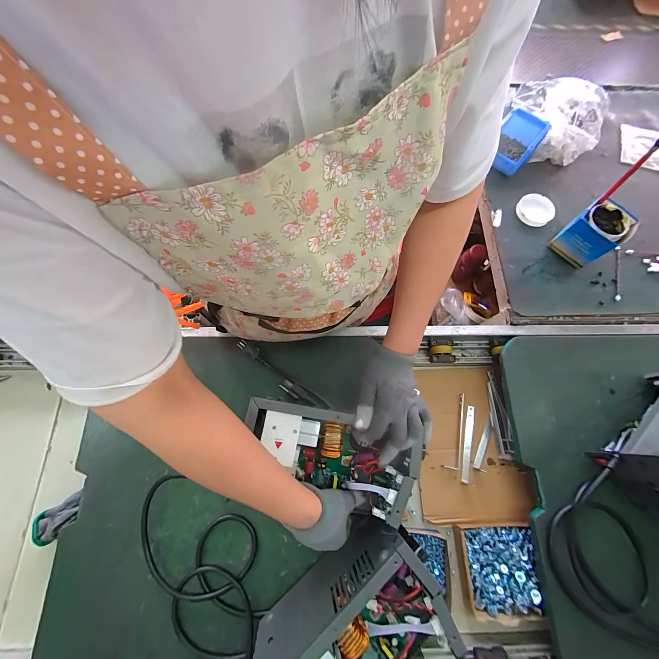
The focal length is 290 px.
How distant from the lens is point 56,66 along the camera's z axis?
4.71 inches

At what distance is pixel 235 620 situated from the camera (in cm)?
46.6

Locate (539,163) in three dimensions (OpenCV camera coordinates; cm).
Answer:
(57.0, -44.9, 79.9)

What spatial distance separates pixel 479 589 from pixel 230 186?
75.9 cm

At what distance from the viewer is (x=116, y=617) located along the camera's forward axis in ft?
1.530

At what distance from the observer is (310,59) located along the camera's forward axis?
0.518 ft

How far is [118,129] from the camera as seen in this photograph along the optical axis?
14.2 centimetres

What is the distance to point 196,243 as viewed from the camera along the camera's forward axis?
0.204 m

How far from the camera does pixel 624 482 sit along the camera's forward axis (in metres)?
0.530

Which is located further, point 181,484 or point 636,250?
point 636,250

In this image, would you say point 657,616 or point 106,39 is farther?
point 657,616

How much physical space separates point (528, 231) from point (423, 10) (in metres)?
0.722

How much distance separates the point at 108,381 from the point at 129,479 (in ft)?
1.456

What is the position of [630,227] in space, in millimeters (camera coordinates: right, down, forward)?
(631, -214, 618)

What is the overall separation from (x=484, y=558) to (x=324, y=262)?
0.658 m

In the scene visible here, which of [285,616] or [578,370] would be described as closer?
[285,616]

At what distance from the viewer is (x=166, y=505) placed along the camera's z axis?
512 mm

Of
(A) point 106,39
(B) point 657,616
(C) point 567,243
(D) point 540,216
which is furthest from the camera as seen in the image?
(D) point 540,216

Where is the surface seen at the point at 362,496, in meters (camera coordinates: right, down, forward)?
(0.052, 0.261, 0.459)

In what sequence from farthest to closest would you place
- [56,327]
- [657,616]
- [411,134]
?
[657,616] → [411,134] → [56,327]

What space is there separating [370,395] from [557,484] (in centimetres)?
45.8

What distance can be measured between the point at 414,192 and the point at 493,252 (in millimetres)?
584

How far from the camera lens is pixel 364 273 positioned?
29.8cm
